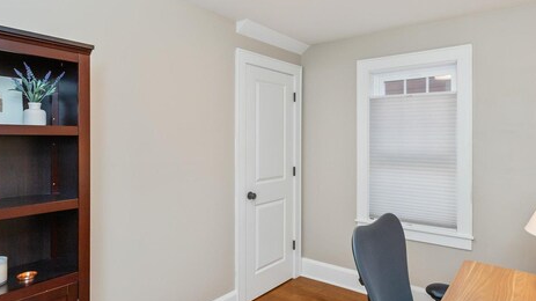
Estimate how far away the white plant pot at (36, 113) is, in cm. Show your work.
Edges: (34, 101), (34, 125)
Physical span ~ 10.6 cm
Span in pixels = 125 - 101 = 24 px
Focal length ~ 340 px
Distance = focal length * physical span / span in pixels = 340 * 10.6 / 24 = 150.2 cm
